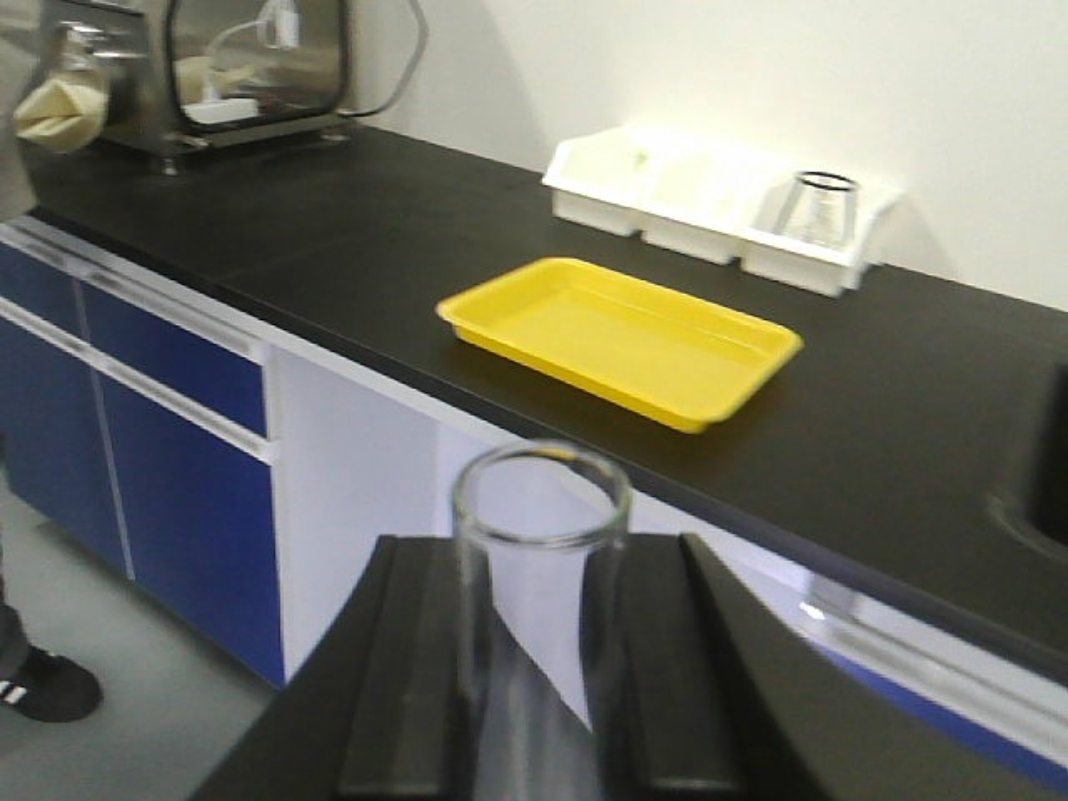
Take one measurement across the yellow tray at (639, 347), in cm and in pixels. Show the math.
Actual size ≈ 34.6 cm
Endpoints: (467, 290), (758, 387)
Size in pixels = √((758 − 467)² + (387 − 290)²) = 307 px
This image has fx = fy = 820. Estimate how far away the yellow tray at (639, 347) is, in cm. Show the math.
Distance from the camera = focal length × actual size / size in pixels = 820 × 34.6 / 307 = 92.4 cm
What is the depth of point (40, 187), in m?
1.23
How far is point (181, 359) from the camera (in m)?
1.15
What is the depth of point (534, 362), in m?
0.86
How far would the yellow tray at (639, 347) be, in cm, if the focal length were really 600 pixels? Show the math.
Distance from the camera = focal length × actual size / size in pixels = 600 × 34.6 / 307 = 67.6 cm
